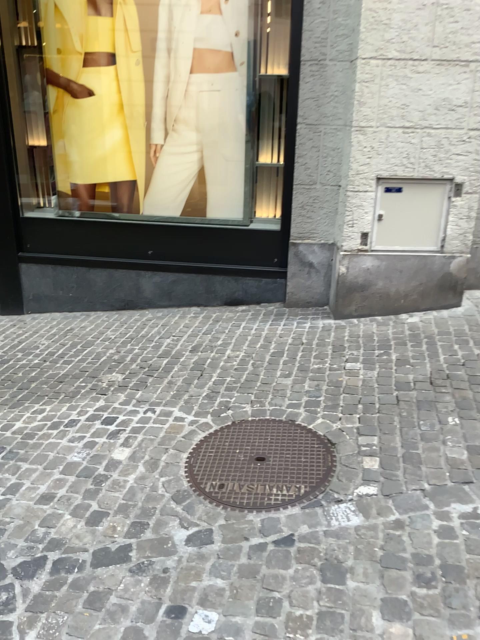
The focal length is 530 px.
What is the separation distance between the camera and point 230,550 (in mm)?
2035

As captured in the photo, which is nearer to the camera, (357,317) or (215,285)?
(357,317)

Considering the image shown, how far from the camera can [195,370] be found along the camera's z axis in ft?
11.7

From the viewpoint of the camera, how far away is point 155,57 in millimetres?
4227

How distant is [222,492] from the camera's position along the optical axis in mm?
2359

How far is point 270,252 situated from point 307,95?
49.9 inches

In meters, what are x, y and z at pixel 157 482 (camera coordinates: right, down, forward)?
(-0.38, 0.79, 2.46)

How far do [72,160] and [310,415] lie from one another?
312 cm

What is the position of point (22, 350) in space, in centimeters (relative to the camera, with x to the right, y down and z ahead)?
(-170, 29, 416)

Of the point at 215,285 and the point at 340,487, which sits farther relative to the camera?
the point at 215,285

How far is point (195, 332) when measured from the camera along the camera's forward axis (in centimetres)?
420

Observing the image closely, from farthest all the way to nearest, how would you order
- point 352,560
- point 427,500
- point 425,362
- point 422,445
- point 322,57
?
point 322,57 > point 425,362 > point 422,445 > point 427,500 > point 352,560

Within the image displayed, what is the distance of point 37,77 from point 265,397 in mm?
3285

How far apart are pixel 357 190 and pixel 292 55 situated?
1150mm

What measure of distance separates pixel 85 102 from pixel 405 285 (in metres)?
3.00

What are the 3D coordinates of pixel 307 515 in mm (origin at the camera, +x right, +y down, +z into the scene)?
(283, 834, 2186)

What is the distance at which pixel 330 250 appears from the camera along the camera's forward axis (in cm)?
430

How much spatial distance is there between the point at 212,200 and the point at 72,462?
263cm

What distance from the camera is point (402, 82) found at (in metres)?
3.62

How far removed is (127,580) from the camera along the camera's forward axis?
1938 millimetres

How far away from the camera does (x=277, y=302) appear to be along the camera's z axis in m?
4.61

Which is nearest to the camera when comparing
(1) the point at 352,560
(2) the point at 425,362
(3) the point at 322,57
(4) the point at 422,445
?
(1) the point at 352,560

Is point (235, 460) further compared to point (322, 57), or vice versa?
point (322, 57)
